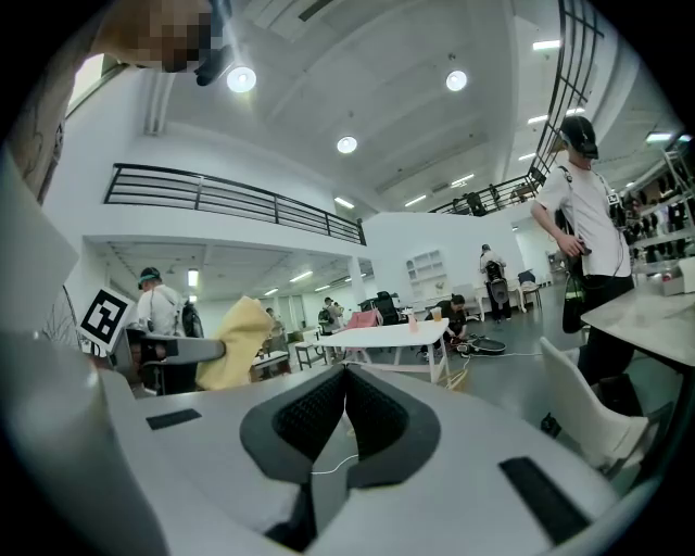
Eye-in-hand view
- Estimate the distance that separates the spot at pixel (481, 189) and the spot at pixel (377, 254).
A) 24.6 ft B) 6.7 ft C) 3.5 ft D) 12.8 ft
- A
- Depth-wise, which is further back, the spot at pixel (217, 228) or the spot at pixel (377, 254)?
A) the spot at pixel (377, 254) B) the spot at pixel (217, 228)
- A
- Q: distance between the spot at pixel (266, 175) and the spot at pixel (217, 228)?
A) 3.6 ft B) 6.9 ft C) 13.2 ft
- B
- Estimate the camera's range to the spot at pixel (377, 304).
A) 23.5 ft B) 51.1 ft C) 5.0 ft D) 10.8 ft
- D
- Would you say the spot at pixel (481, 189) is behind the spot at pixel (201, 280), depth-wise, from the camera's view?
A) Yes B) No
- A
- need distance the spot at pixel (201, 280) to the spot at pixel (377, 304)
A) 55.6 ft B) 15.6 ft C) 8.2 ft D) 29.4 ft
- B
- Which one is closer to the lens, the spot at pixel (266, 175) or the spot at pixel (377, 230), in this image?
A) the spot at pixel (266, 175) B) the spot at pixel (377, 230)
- A
